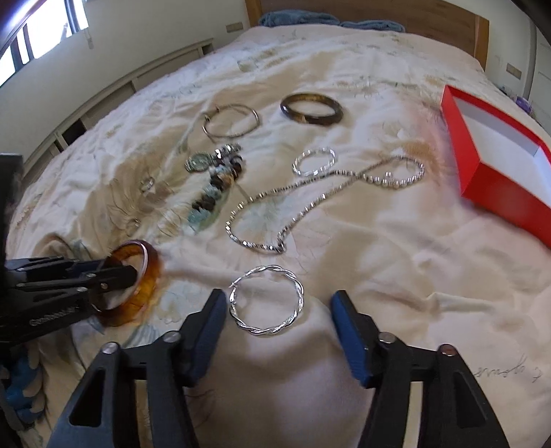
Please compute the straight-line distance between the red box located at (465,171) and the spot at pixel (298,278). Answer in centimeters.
roughly 15.9 centimeters
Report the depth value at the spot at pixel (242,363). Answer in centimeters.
roughly 8.5 centimeters
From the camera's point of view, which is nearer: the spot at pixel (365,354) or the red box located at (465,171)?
the spot at pixel (365,354)
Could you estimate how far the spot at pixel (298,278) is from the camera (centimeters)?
roughly 11.5 centimeters
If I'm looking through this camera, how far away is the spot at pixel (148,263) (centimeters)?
roughly 13.8 centimeters
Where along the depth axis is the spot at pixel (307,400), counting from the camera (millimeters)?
roughly 74 millimeters
